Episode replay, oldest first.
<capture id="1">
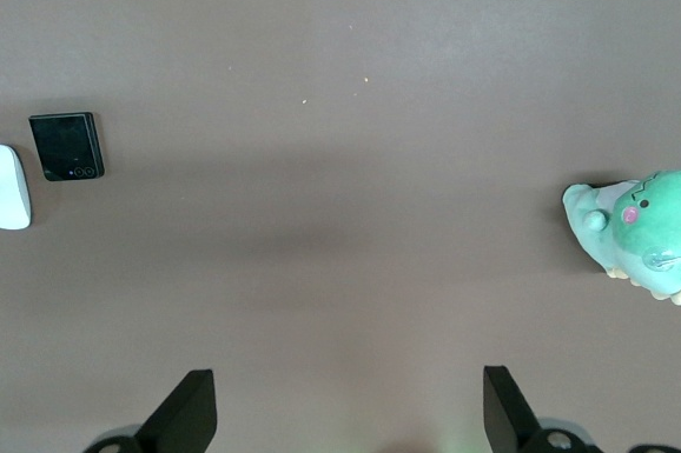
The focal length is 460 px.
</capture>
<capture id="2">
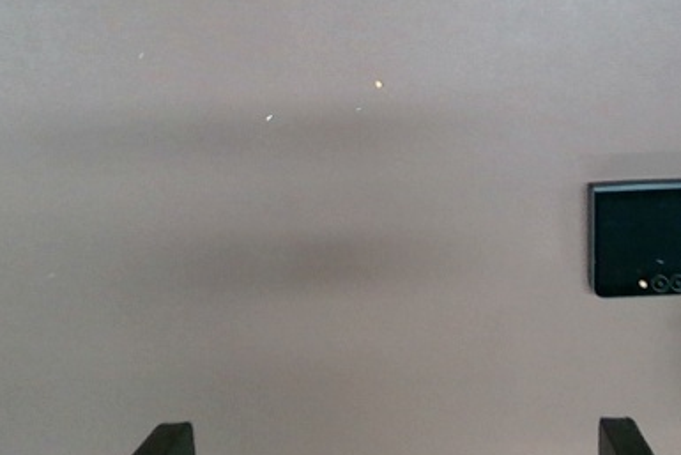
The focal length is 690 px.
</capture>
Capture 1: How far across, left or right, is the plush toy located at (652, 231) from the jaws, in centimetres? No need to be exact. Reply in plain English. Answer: Roughly 28 centimeters to the right for the plush toy located at (652, 231).
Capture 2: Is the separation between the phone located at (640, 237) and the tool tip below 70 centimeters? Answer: Yes
